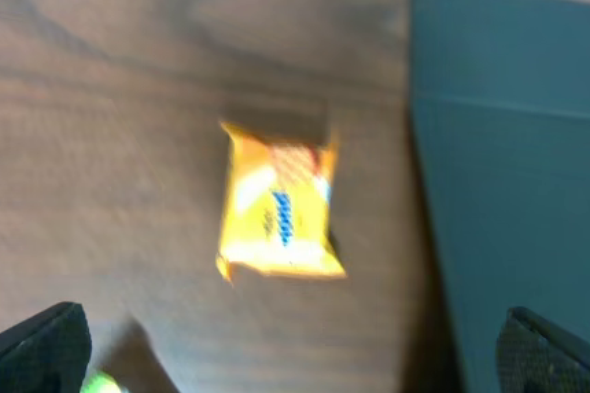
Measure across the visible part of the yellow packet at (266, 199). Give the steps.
True size ≈ 4.8 cm
Opposite edges: (226, 201), (328, 198)
Size in the image = √((328 - 226)² + (201 - 198)²) = 102 px
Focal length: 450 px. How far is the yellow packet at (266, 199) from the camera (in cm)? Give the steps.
Depth = focal length · true size / size in the image = 450 · 4.8 / 102 = 21.2 cm
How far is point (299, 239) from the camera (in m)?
0.21
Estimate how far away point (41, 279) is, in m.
0.22
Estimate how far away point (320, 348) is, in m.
0.23
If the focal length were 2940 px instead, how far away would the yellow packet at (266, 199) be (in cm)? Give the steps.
Depth = focal length · true size / size in the image = 2940 · 4.8 / 102 = 138.4 cm
